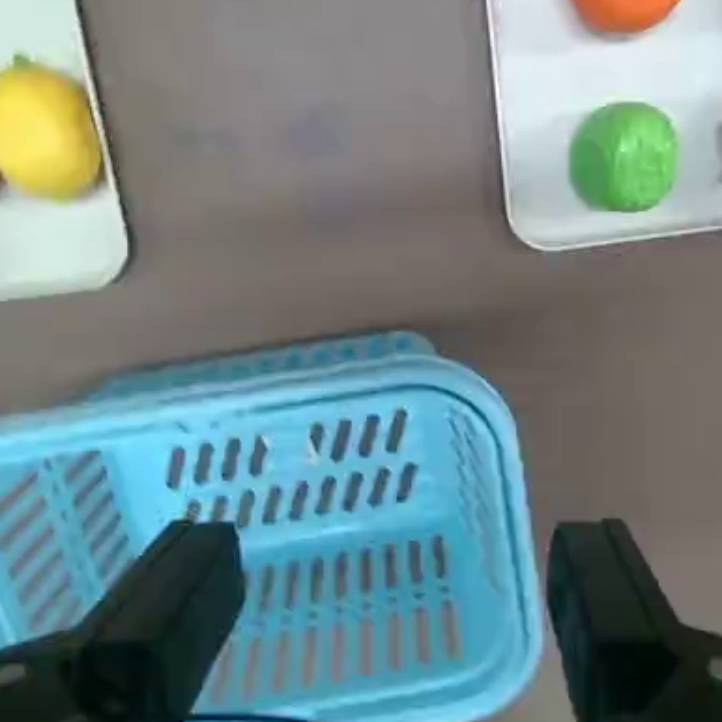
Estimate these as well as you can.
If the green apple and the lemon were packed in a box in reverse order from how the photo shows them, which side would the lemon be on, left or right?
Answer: right
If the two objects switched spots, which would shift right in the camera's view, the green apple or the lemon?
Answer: the lemon
